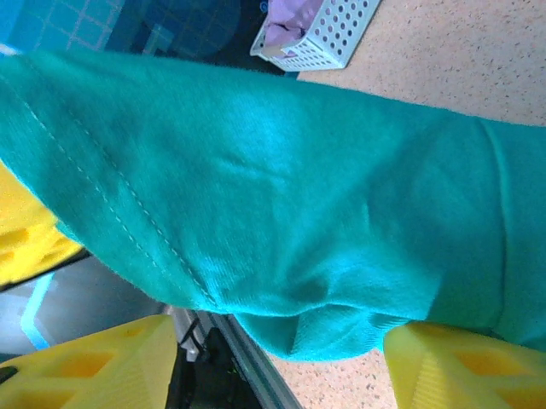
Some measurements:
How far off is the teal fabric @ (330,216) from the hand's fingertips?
about 1.5 inches
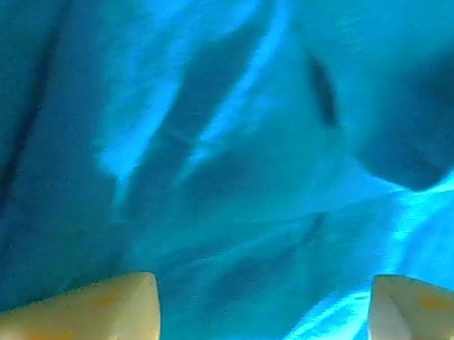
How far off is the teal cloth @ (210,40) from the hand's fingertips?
about 1.9 inches
